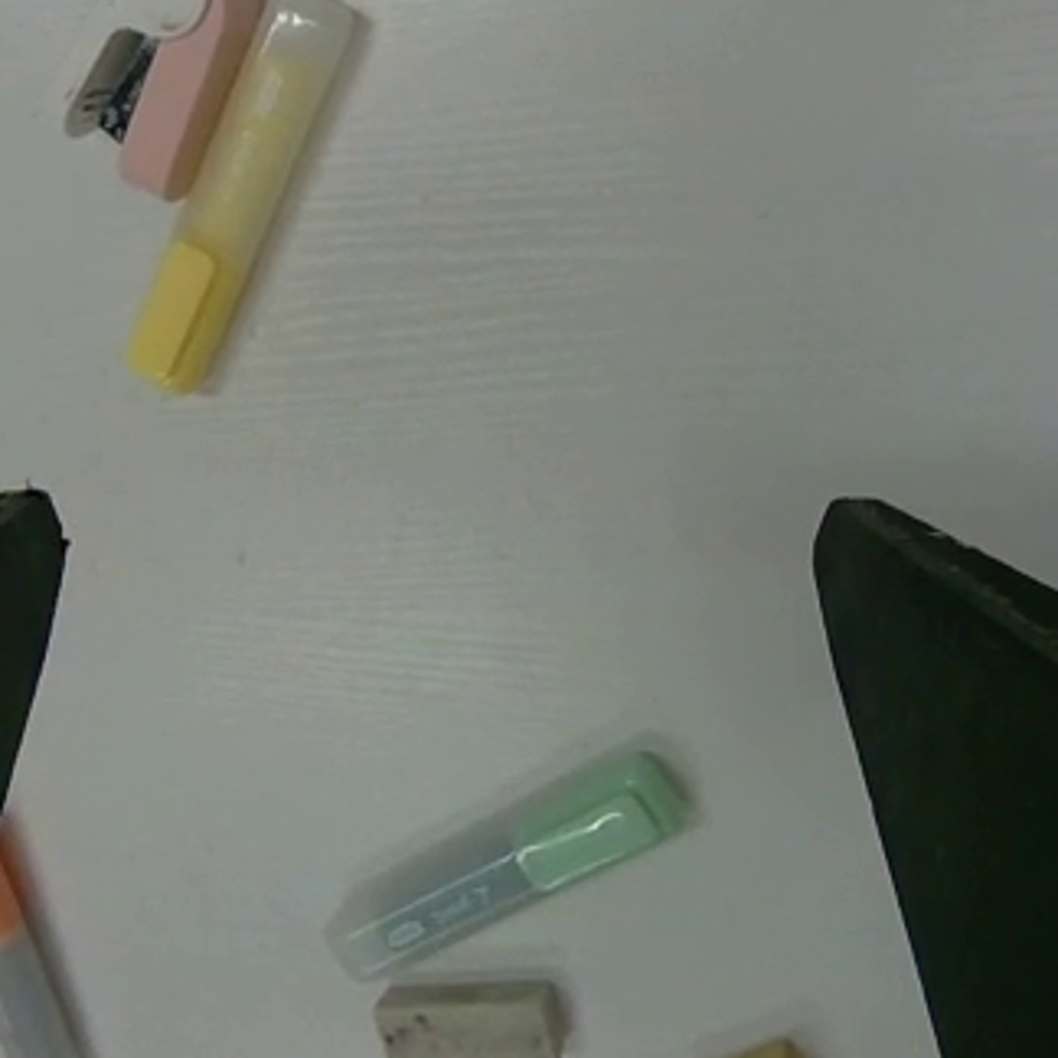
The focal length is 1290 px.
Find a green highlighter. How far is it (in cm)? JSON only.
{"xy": [514, 860], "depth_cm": 35.1}
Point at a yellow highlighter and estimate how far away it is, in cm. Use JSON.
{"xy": [240, 226], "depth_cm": 34.4}
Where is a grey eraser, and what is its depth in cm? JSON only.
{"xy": [471, 1023], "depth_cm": 36.9}
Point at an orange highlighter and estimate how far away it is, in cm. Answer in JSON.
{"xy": [27, 977], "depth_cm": 42.4}
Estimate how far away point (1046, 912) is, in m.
0.093
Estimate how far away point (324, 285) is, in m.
0.352
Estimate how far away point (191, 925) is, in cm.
41.0
